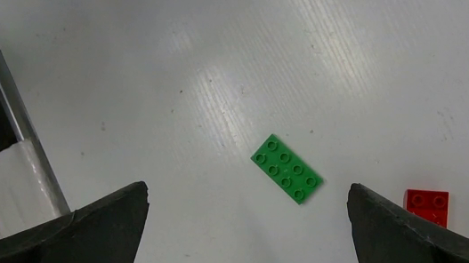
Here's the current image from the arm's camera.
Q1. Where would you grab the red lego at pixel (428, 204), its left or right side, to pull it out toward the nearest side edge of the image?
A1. right

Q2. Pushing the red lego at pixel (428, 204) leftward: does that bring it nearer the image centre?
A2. yes

